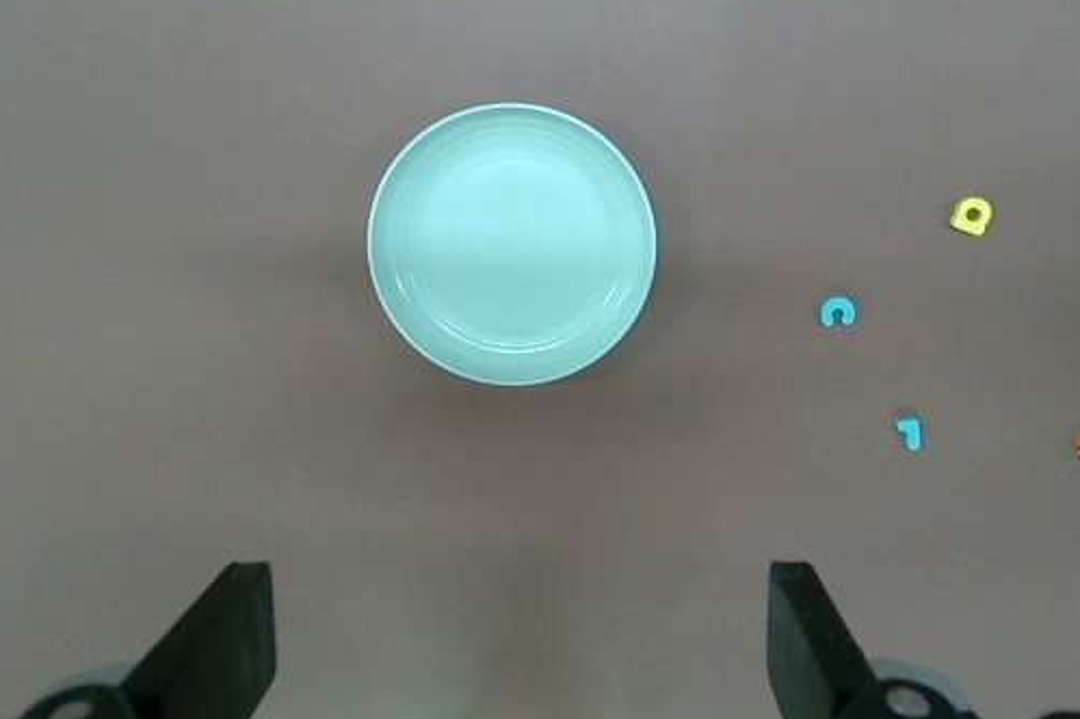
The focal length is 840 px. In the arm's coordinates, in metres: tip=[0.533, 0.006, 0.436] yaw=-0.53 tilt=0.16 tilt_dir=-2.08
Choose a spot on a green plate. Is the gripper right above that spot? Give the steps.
Green plate: at (509, 226)
Spot straight below the gripper: (558, 198)
Error right in the image ≈ -0.035 m
Error up in the image ≈ -0.019 m
Image right, in the arm's axes = (cos(yaw), sin(yaw)) = (cos(-0.53), sin(-0.53)) = (0.863, -0.506)
Image up, in the arm's axes = (-sin(yaw), cos(yaw)) = (0.506, 0.863)
Move = error right * image right + error up * image up = -0.035 * (0.863, -0.506) + (-0.019) * (0.506, 0.863) = (-0.040, 0.001) m
New position = tip + move = (0.533, 0.006) + (-0.040, 0.001) = (0.493, 0.007) m
Distance to move = sqrt((-0.040)^2 + 0.001^2) = 0.040 m
Lined up (within 0.02 m)? 0.040 >= 0.02, so no
